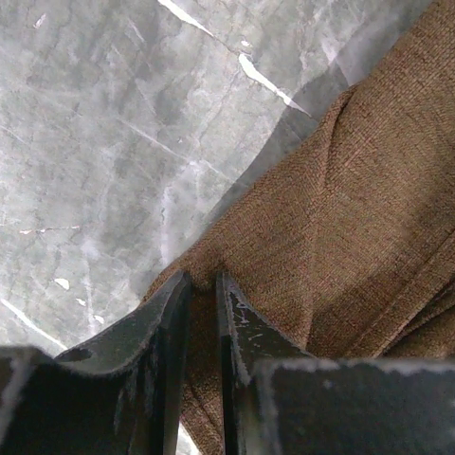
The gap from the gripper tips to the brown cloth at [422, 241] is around 0.08 m.
